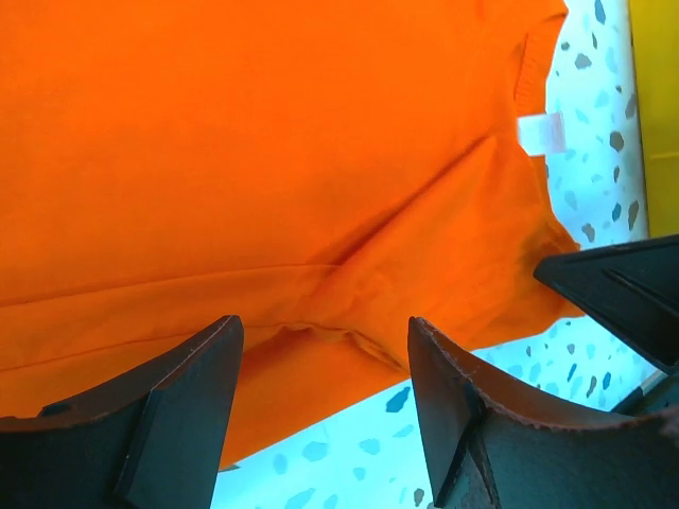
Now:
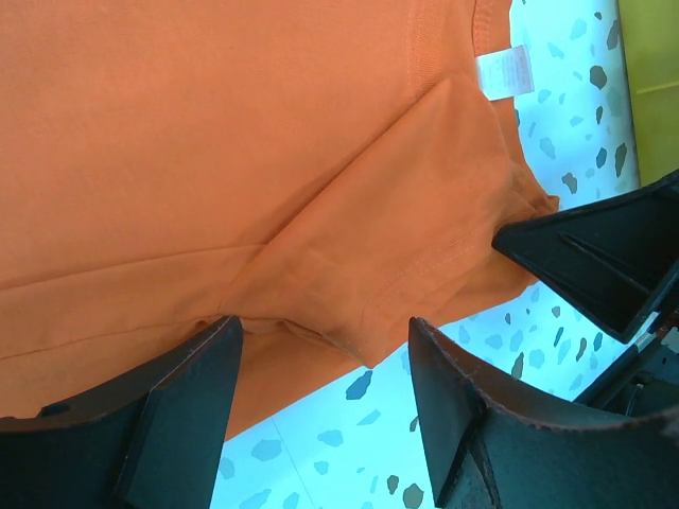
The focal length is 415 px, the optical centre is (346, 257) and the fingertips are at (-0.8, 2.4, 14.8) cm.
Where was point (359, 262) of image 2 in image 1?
[411, 287]
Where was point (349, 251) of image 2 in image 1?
[405, 277]
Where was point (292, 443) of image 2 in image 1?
[337, 447]
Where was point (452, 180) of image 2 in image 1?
[492, 222]
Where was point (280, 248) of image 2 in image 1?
[354, 269]
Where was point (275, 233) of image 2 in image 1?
[346, 256]
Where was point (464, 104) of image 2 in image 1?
[506, 157]
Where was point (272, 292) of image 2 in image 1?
[341, 306]
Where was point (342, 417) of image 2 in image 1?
[380, 427]
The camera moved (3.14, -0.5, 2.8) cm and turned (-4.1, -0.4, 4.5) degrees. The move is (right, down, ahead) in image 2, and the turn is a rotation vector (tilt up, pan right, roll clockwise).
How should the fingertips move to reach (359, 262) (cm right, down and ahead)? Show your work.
Match in image 1: (411, 287)
Lens distortion: small
With the camera's turn undone = (411, 287) rotated by (4.1, 0.4, -4.5) degrees = (415, 252)
Parallax in x = 415 - 359 = 56 px
Pixels from centre = 415 - 346 = 69 px
Depth = (focal length * move right - pixels from centre * move ahead) / parallax = (415 * 3.14 - 69 * 2.8) / 56 = (1303.1 - 193.2) / 56 = 1109.9 / 56 = 19.8 cm
Right of the camera = (x - centre x) * depth / focal length = (359 - 346) * 19.8 / 415 = 0.6 cm
Down from the camera = (y - centre y) * depth / focal length = (262 - 257) * 19.8 / 415 = 0.2 cm
From the fingertips = (right, down, depth) - fingertips = (0.6, 0.2, 19.8) - (-0.8, 2.4, 14.8) = (1.4, -2.2, 5.0) cm
Between the fingers? no
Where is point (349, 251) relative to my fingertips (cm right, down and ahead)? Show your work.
Match in image 1: (405, 277)
Lens distortion: small
With the camera's turn undone = (405, 277) rotated by (4.1, 0.4, -4.5) degrees = (408, 243)
Parallax in x = 408 - 349 = 59 px
Pixels from centre = 408 - 346 = 62 px
Depth = (focal length * move right - pixels from centre * move ahead) / parallax = (415 * 3.14 - 62 * 2.8) / 59 = (1303.1 - 173.6) / 59 = 1129.5 / 59 = 19.1 cm
Right of the camera = (x - centre x) * depth / focal length = (349 - 346) * 19.1 / 415 = 0.1 cm
Down from the camera = (y - centre y) * depth / focal length = (251 - 257) * 19.1 / 415 = -0.3 cm
From the fingertips = (right, down, depth) - fingertips = (0.1, -0.3, 19.1) - (-0.8, 2.4, 14.8) = (0.9, -2.7, 4.3) cm
Between the fingers? no
